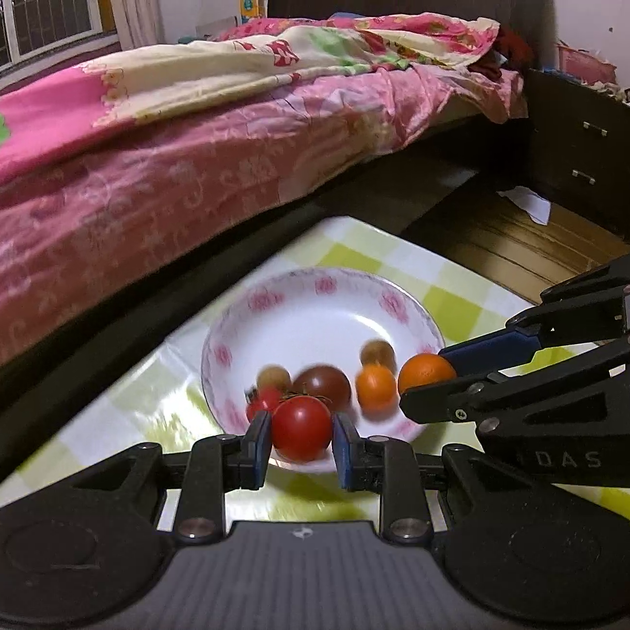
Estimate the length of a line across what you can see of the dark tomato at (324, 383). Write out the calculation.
Actual size: about 3.9 cm
Edges: (301, 371), (351, 399)
Size in pixels = sqrt((351 - 301)^2 + (399 - 371)^2) = 57 px
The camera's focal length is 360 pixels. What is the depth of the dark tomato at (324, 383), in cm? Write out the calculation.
Depth = focal length * actual size / size in pixels = 360 * 3.9 / 57 = 24.6 cm
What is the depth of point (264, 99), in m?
0.327
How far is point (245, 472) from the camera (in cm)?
10.4
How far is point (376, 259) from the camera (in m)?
0.369
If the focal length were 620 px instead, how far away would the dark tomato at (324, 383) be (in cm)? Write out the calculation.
Depth = focal length * actual size / size in pixels = 620 * 3.9 / 57 = 42.4 cm
